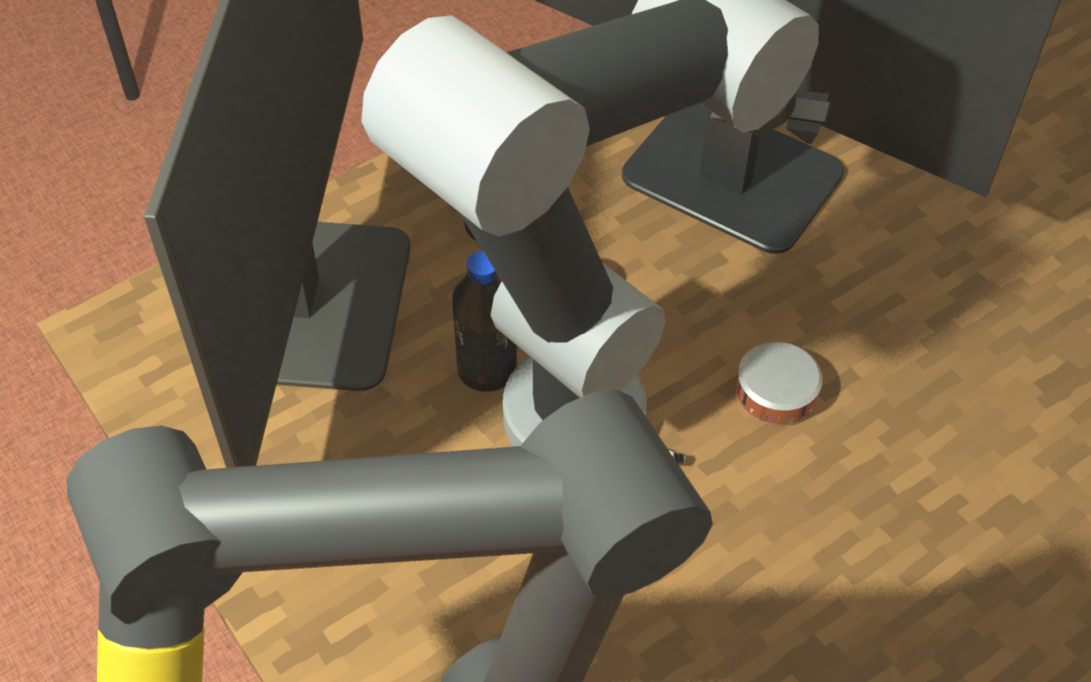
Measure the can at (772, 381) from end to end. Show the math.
Real size: about 8.4 cm
Endpoints: (737, 372), (818, 394)
Size in pixels = sqrt((818 - 737)^2 + (394 - 372)^2) = 84 px
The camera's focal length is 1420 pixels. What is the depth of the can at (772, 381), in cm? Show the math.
Distance from the camera = focal length * real size / size in pixels = 1420 * 8.4 / 84 = 142.0 cm
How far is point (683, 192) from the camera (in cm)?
162.1
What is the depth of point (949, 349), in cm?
150.2
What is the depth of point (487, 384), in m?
1.46
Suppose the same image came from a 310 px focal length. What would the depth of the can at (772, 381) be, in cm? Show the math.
Distance from the camera = focal length * real size / size in pixels = 310 * 8.4 / 84 = 31.0 cm
